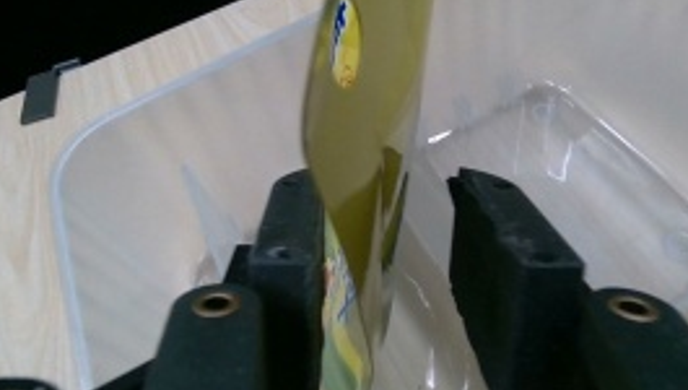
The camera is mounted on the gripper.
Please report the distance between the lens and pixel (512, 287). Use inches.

Around 3 in.

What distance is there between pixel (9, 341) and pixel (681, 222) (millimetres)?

Around 304 mm.

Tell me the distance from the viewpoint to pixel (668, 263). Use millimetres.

Around 230 mm.

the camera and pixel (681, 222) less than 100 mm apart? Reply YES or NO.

NO.

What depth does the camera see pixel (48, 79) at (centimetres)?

Around 37 cm.

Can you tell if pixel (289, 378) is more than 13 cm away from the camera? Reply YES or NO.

NO.

